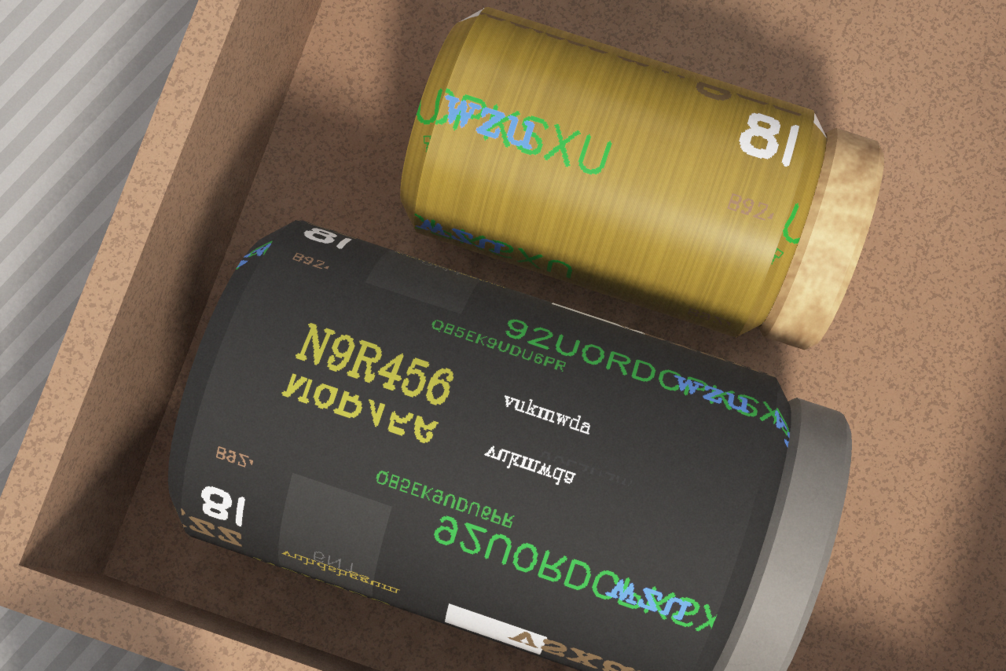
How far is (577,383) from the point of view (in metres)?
0.338

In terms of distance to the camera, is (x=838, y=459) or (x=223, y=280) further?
(x=223, y=280)

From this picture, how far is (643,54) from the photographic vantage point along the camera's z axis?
435mm

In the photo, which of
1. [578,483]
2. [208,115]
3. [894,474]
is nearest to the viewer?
[578,483]

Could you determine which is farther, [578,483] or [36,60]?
[36,60]

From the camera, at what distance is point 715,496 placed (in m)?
0.329

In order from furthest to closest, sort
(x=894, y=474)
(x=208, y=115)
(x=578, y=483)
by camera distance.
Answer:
(x=894, y=474) > (x=208, y=115) > (x=578, y=483)

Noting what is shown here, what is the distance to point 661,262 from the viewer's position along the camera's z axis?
0.371 m

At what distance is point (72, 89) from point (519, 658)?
207mm

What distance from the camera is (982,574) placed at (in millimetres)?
407

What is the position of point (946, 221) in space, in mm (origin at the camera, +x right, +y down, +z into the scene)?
(126, -32, 425)

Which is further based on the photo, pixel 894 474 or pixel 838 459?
pixel 894 474

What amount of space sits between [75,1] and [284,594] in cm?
18.4

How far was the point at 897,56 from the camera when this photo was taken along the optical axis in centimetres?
43.5

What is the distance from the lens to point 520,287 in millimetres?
422

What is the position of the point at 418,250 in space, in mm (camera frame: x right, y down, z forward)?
(-24, -24, 424)

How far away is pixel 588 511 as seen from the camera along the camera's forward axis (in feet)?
1.078

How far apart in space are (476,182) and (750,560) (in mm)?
114

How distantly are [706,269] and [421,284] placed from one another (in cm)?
7.2

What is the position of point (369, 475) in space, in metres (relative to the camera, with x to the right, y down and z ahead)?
(-0.029, 0.031, 0.332)

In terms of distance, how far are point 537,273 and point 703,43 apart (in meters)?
0.084

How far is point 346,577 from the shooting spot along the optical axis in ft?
1.151

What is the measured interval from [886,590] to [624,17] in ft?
0.584
